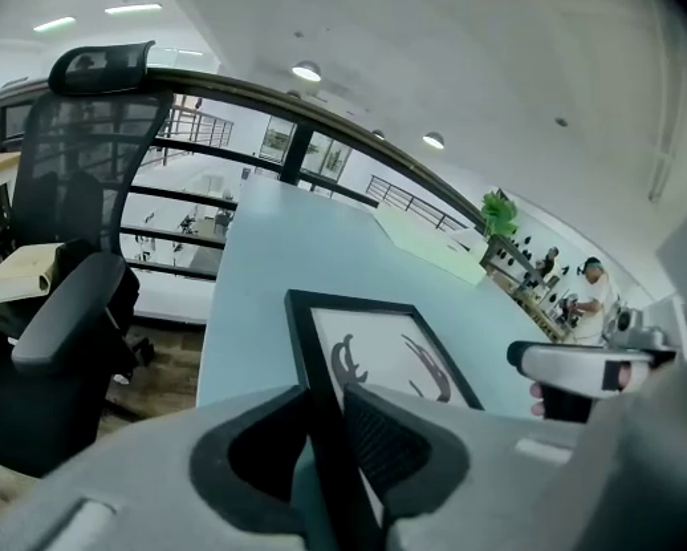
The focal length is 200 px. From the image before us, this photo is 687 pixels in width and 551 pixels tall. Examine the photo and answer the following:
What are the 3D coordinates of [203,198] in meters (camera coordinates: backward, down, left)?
(-0.587, -0.279, 0.483)

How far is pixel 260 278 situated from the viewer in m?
0.17

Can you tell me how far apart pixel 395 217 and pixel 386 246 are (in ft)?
0.52

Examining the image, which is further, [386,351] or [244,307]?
[386,351]

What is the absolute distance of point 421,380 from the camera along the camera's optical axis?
0.14 metres

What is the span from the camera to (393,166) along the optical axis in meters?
0.73

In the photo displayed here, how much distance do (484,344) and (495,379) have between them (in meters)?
0.07

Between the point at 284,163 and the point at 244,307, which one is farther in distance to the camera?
the point at 284,163

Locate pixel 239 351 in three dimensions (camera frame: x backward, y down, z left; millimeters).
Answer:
(-104, 44, 61)

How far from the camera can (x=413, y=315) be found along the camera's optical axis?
212 mm

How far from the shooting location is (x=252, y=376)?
0.311 ft

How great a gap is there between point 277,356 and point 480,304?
1.586ft

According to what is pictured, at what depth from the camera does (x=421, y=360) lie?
16.2 centimetres

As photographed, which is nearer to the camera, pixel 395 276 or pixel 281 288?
pixel 281 288

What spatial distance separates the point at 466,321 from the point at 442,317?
0.07m

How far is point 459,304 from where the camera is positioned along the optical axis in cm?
35.0

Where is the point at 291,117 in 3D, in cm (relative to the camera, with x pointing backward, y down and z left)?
(-52.7, -49.7, 15.3)

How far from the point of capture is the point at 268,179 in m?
0.50

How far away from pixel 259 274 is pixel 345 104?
6.84 metres

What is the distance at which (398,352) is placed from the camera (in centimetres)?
15.7

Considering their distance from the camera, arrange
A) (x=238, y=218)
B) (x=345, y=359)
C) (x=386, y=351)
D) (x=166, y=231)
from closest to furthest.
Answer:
1. (x=345, y=359)
2. (x=386, y=351)
3. (x=238, y=218)
4. (x=166, y=231)

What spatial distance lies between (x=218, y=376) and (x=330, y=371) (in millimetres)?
65

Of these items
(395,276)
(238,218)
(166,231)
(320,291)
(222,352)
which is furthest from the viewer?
(166,231)
